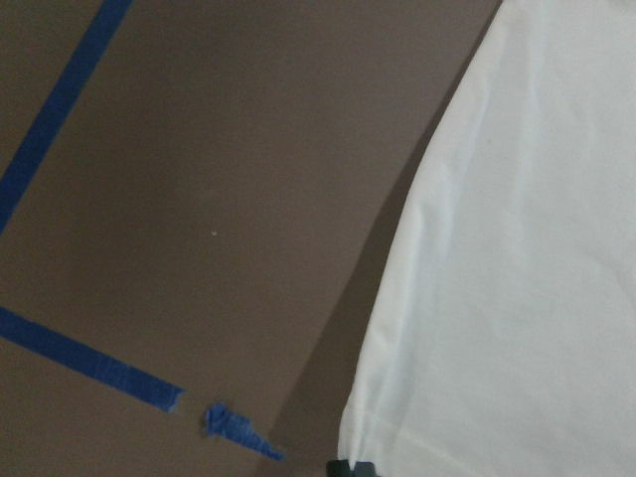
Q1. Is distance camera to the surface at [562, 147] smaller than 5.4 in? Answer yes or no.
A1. No

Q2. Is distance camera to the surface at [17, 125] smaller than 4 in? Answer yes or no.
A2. No

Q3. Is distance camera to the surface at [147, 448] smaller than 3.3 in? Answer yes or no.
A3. No

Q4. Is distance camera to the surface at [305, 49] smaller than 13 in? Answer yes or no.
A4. Yes

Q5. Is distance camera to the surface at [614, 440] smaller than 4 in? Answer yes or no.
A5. No

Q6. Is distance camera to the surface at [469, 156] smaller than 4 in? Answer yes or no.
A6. No

